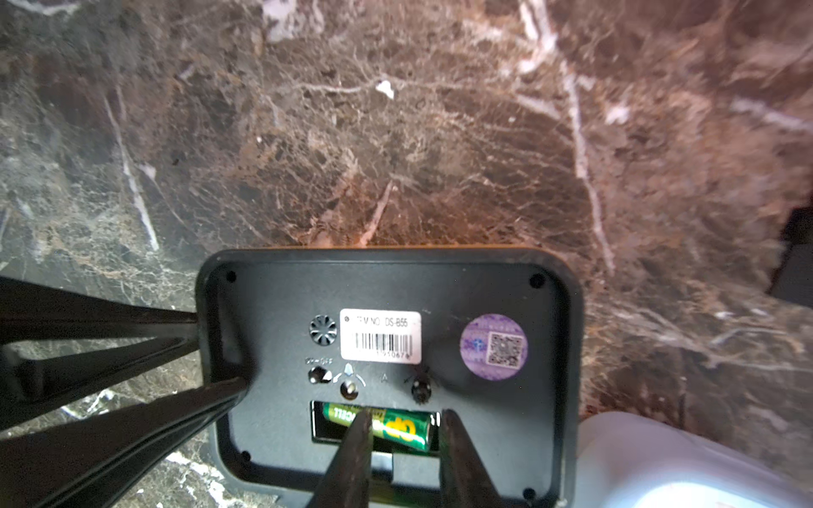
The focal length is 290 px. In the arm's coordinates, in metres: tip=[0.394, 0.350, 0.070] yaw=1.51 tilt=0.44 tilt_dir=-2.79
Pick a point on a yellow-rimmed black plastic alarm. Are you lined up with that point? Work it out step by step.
Yellow-rimmed black plastic alarm: at (483, 291)
Going straight down, the gripper lands at: (411, 399)
Offset right in the image ≈ 0.026 m
Offset up in the image ≈ 0.041 m
Image right, in the arm's axes = (cos(yaw), sin(yaw)) = (cos(1.51), sin(1.51)) = (0.061, 0.998)
Image up, in the arm's axes = (-sin(yaw), cos(yaw)) = (-0.998, 0.061)
Move = offset right × image right + offset up × image up = 0.026 × (0.061, 0.998) + 0.041 × (-0.998, 0.061) = (-0.039, 0.028) m
Target = tip + move = (0.394, 0.350) + (-0.039, 0.028) = (0.355, 0.378) m
Distance to move = √((-0.039)² + 0.028²) = 0.048 m
Lined up (within 0.02 m)? 0.048 ≥ 0.02, so no
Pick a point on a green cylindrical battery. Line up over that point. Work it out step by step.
Green cylindrical battery: at (396, 429)
Going straight down, the gripper lands at: (411, 399)
Offset right in the image ≈ -0.006 m
Offset up in the image ≈ -0.012 m
Image right, in the arm's axes = (cos(yaw), sin(yaw)) = (cos(1.51), sin(1.51)) = (0.061, 0.998)
Image up, in the arm's axes = (-sin(yaw), cos(yaw)) = (-0.998, 0.061)
Move = offset right × image right + offset up × image up = -0.006 × (0.061, 0.998) + (-0.012) × (-0.998, 0.061) = (0.012, -0.007) m
Target = tip + move = (0.394, 0.350) + (0.012, -0.007) = (0.406, 0.343) m
Distance to move = √(0.012² + (-0.007)²) = 0.014 m
Already lined up (within 0.02 m)? 0.014 < 0.02, so yes
